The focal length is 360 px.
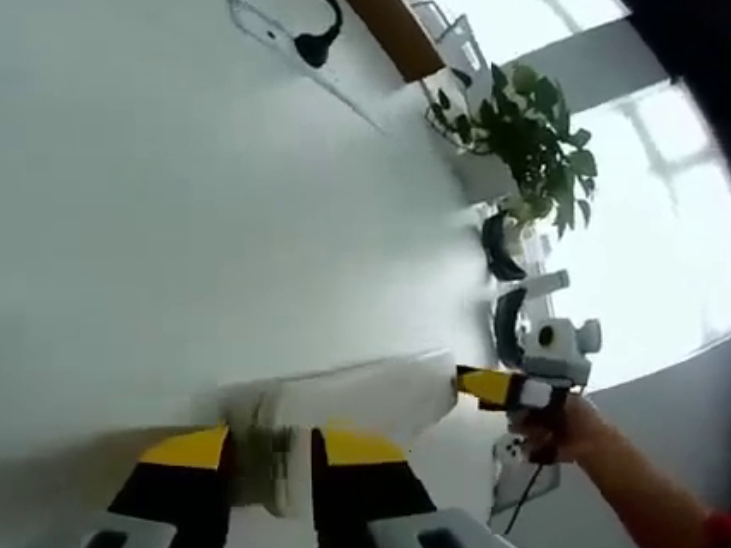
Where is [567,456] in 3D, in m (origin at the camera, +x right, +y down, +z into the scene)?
(0.216, 0.180, 0.293)

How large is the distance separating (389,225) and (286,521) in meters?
0.233

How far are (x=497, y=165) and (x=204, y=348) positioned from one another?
75.0 centimetres

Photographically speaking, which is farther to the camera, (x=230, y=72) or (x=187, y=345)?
(x=230, y=72)

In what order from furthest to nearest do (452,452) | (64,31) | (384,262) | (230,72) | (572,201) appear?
1. (572,201)
2. (452,452)
3. (384,262)
4. (230,72)
5. (64,31)

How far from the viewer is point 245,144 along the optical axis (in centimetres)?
17.2

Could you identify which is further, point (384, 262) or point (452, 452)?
point (452, 452)

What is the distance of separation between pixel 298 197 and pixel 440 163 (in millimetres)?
424

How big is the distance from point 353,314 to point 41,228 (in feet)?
0.564

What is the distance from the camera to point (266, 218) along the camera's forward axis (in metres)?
0.173

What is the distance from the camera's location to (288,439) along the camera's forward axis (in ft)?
0.360

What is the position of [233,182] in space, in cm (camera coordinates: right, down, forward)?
(-6.1, -4.3, 15.9)

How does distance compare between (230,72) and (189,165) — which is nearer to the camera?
(189,165)

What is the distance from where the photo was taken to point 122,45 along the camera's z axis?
0.374 ft

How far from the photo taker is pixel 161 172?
4.89 inches

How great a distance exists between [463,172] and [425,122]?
0.214 metres

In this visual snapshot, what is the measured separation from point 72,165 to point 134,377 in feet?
0.254

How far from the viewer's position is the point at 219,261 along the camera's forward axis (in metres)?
0.141

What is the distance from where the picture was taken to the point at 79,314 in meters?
0.085

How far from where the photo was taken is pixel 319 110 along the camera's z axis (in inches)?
10.00

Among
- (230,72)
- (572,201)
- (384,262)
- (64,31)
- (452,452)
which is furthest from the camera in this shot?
(572,201)

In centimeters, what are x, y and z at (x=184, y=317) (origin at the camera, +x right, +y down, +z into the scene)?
(-6.5, 1.6, 11.9)

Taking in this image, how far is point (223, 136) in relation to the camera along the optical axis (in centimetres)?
16.0
